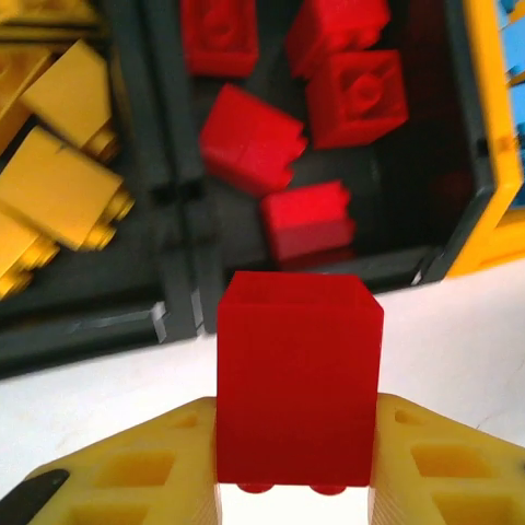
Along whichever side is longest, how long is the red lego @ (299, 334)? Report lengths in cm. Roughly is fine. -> 4 cm
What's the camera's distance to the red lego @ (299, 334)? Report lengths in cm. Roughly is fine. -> 8 cm
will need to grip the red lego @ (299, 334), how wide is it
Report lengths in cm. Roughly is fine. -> 3 cm
